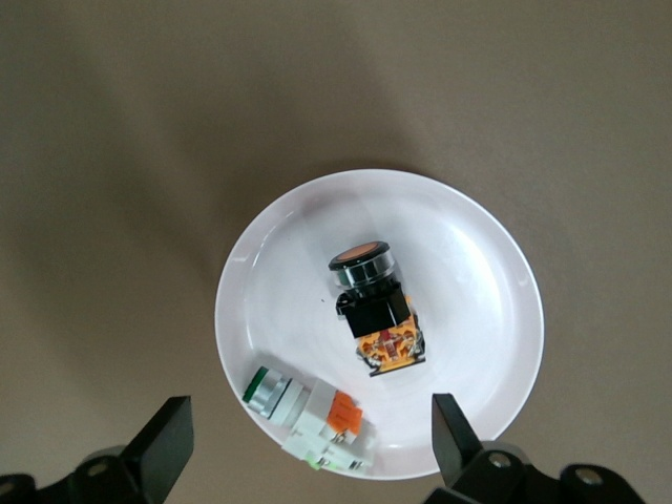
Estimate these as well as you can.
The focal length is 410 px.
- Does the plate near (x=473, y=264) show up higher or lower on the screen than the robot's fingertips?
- higher
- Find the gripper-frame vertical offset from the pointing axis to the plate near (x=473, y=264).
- up 46 mm
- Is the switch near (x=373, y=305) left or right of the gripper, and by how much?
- right 29 mm
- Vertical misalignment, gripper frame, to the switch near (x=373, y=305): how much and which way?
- up 28 mm
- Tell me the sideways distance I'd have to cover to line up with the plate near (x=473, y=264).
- right 87 mm
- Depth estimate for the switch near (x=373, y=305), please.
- 211 mm
